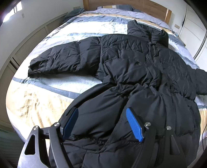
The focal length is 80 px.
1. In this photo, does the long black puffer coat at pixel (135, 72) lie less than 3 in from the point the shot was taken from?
No.
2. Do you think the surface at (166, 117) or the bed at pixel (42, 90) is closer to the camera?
surface at (166, 117)
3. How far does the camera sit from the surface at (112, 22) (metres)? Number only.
0.565
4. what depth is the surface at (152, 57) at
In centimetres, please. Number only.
27.1
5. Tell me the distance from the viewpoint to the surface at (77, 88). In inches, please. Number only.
9.2
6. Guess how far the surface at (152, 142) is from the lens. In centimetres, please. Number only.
4.3
